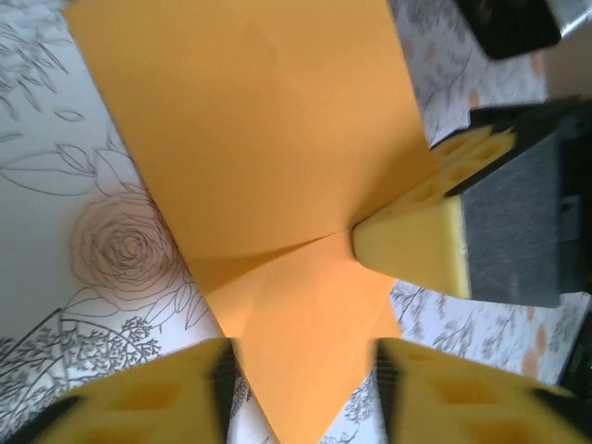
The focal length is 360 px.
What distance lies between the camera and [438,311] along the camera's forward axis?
0.243 meters

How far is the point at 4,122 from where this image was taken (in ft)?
0.350

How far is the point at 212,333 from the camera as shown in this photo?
0.467 feet

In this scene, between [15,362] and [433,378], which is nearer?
[433,378]

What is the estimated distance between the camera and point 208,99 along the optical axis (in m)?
0.120

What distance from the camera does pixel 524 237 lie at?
0.110 meters

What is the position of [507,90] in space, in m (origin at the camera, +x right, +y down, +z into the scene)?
(0.202, -0.128, 0.346)

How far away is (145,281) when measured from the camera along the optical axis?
0.421ft

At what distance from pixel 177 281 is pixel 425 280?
0.089m

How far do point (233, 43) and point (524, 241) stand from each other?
0.366 feet

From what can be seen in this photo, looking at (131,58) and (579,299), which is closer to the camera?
(131,58)

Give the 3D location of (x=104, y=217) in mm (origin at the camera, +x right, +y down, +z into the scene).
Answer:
(-66, -2, 121)

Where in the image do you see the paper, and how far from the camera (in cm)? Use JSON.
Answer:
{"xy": [260, 139], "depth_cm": 12.2}

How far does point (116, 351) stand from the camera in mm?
120

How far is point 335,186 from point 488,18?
0.281 feet

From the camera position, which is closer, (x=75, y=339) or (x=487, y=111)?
(x=75, y=339)

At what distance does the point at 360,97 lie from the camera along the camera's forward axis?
120 millimetres

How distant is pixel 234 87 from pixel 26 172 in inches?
2.73
